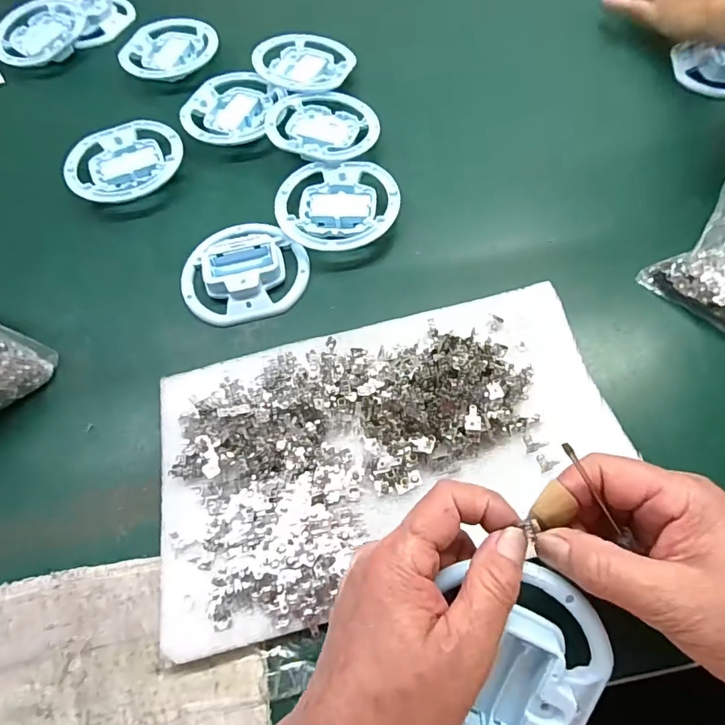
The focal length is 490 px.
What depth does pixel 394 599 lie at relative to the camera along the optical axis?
0.678 feet

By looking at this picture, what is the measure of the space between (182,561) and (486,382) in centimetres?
22.4

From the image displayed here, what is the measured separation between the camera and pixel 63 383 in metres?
0.396

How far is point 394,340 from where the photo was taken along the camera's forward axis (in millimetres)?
368

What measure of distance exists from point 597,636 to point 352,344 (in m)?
0.235

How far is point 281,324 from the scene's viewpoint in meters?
0.397

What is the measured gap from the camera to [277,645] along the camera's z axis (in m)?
0.290

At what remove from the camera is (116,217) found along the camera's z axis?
1.509 ft

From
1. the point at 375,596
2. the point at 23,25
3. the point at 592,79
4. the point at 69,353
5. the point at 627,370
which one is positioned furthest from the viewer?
the point at 23,25

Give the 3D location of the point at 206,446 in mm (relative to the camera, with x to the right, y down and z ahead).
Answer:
(-103, 56, 333)

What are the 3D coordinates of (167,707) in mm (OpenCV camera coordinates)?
(-107, 190, 279)

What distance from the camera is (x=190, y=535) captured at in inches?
12.37

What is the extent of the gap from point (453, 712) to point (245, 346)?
0.921ft

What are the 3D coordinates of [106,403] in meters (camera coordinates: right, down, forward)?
(-0.190, 0.030, 0.378)

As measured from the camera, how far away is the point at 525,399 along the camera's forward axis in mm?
338

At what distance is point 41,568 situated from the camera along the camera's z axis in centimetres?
32.9

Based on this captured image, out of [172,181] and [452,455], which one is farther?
[172,181]

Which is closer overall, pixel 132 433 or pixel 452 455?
pixel 452 455

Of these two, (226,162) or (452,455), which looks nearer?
(452,455)

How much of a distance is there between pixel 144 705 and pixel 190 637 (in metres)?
0.043

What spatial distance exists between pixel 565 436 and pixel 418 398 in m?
0.103

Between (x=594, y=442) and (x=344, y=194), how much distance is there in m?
0.295

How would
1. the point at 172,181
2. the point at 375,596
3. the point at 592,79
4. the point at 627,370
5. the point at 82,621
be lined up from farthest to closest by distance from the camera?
the point at 592,79 → the point at 172,181 → the point at 627,370 → the point at 82,621 → the point at 375,596
